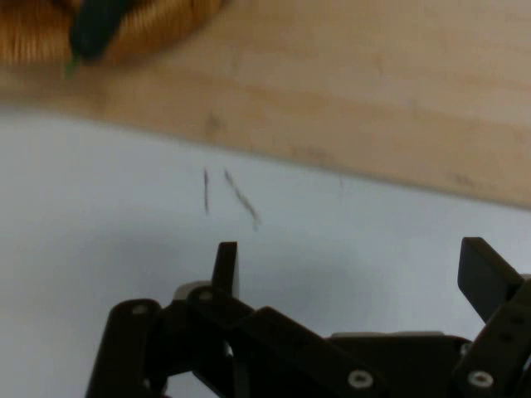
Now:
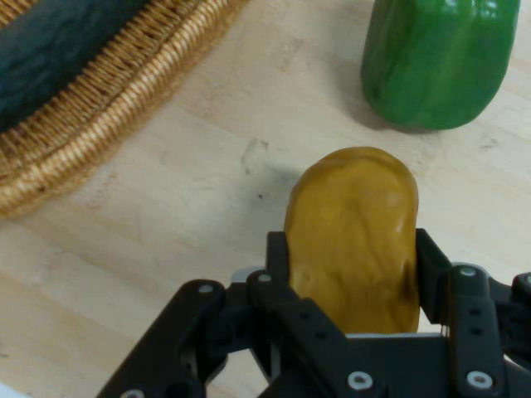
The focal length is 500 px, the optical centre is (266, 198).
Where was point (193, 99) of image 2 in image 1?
out of view
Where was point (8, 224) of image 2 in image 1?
[195, 43]
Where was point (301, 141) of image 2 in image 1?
out of view
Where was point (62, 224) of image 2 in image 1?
[232, 32]
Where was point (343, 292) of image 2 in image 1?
out of view
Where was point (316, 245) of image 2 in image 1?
out of view
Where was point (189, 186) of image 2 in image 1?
out of view
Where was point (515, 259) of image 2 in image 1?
out of view
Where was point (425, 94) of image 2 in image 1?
out of view
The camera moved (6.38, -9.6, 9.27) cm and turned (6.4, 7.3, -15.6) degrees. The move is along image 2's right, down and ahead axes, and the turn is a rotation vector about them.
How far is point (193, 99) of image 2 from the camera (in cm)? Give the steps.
Match in image 1: out of view, so can't triangulate
Estimated depth ≈ 28.0 cm
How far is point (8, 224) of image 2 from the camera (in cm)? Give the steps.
Match in image 1: (195, 43)
Lens distortion: small
With the camera's turn undone = (195, 43) rotated by (-6.4, -7.3, 15.6) degrees = (169, 78)
Parallax in x = 169 - 8 = 161 px
Pixels from centre = 169 - 266 = -97 px
Depth = (focal length * move right - pixels from centre * move ahead) / parallax = (500 * 6.38 - (-97) * 9.27) / 161 = (3190 - (-899.19)) / 161 = 4089.19 / 161 = 25.4 cm
